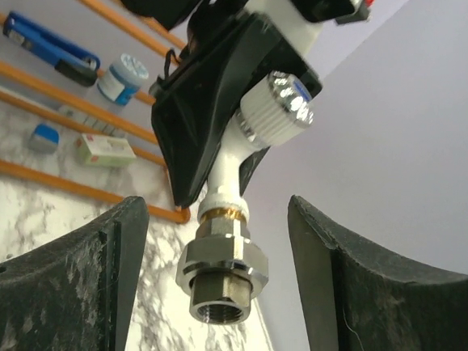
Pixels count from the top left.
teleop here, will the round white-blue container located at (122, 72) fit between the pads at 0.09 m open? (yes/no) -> yes
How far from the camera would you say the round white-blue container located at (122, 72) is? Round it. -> 0.59 m
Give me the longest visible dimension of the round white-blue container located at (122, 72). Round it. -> 0.09 m
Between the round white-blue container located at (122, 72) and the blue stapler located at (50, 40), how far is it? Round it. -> 0.12 m
